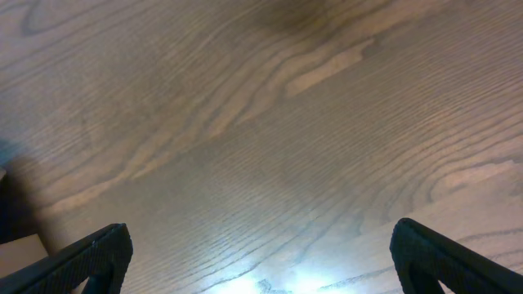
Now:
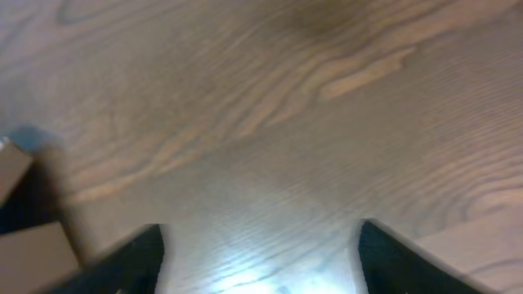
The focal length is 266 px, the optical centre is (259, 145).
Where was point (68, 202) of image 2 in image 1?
[44, 214]
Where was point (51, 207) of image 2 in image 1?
[26, 220]
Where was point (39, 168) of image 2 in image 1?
[12, 182]
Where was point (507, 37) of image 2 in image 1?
[456, 25]
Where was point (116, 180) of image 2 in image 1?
[92, 188]
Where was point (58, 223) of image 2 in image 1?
[36, 236]
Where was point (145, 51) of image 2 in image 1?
[113, 57]
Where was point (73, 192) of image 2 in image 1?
[49, 203]
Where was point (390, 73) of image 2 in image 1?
[351, 65]
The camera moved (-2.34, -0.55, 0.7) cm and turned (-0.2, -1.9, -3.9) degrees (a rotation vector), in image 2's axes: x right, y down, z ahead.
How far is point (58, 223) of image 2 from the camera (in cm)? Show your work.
Match in image 1: (36, 236)
Lens distortion: small
With the camera's turn undone = (36, 236) rotated by (0.2, 1.9, 3.9) degrees = (45, 218)
Disparity in x = 45 - 58 = -13 px
Pixels from centre = 45 - 259 = -214 px
Depth = (focal length × move right - pixels from centre × move ahead) / disparity = (266 × (-2.34) - (-214) × 0.7) / (-13) = (-622.44 - (-149.8)) / (-13) = -472.64 / (-13) = 36.4 cm
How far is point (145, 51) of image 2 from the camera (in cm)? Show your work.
Match in image 1: (113, 57)
Lens distortion: small
With the camera's turn undone = (113, 57) rotated by (0.2, 1.9, 3.9) degrees = (130, 48)
Disparity in x = 130 - 145 = -15 px
Pixels from centre = 130 - 259 = -129 px
Depth = (focal length × move right - pixels from centre × move ahead) / disparity = (266 × (-2.34) - (-129) × 0.7) / (-15) = (-622.44 - (-90.3)) / (-15) = -532.14 / (-15) = 35.5 cm
